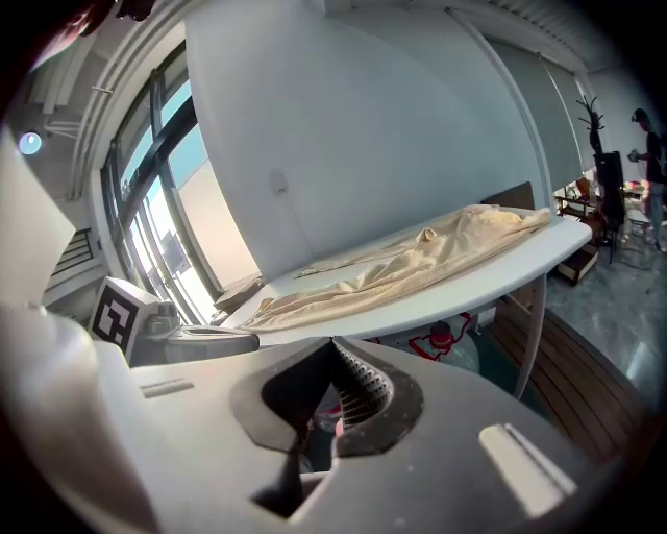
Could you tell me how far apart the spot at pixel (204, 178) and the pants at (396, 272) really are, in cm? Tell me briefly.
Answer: approx 178 centimetres
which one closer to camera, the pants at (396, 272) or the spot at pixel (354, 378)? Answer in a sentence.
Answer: The closer one is the spot at pixel (354, 378).
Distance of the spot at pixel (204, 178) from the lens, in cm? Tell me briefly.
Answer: Roughly 114 centimetres from the viewpoint.
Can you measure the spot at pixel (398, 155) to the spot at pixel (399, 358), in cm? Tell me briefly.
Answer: 95 centimetres or so.
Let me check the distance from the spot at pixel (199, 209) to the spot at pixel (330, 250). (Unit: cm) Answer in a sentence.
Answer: I'd say 144 centimetres.
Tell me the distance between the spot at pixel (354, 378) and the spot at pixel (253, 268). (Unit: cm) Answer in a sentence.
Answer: My estimate is 150 centimetres.
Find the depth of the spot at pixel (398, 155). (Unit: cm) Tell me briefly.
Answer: Around 72 centimetres.
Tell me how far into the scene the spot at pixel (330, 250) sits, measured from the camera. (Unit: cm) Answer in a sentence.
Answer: It's 92 centimetres away.
